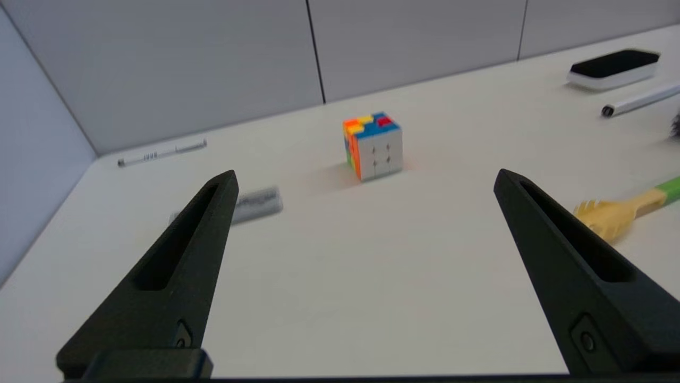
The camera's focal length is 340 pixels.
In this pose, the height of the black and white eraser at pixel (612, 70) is 30 mm.
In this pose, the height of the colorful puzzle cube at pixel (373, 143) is 56 mm.
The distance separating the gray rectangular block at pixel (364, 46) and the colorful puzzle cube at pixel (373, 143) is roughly 298 mm.
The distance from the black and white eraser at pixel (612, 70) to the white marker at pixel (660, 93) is 72 mm.
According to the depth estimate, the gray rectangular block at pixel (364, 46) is 605 mm from the camera.
